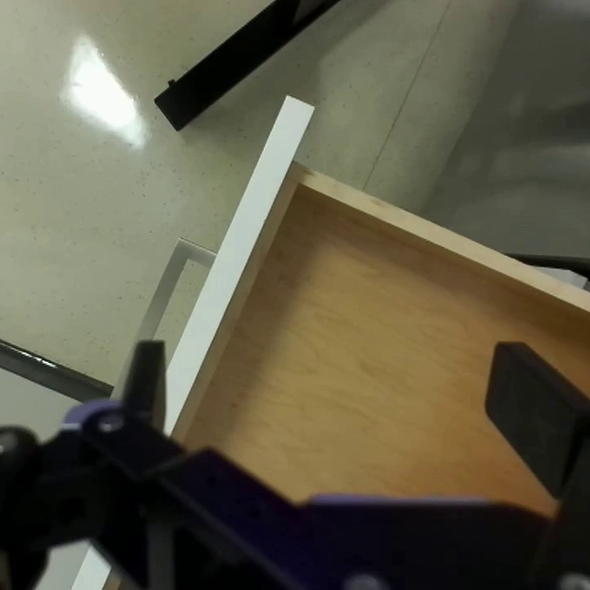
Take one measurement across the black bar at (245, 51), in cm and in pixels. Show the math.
True size: about 7.2 cm
Edge pixels: (232, 35), (258, 66)
Apparent size = sqrt((258 - 232)^2 + (66 - 35)^2) = 40 px
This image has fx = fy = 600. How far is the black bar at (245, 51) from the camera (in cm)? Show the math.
Depth = focal length * true size / apparent size = 600 * 7.2 / 40 = 108.0 cm
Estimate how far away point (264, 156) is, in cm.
38.8
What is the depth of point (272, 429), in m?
0.533
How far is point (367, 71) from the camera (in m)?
1.201
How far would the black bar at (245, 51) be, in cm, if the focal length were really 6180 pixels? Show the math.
Depth = focal length * true size / apparent size = 6180 * 7.2 / 40 = 1112.4 cm
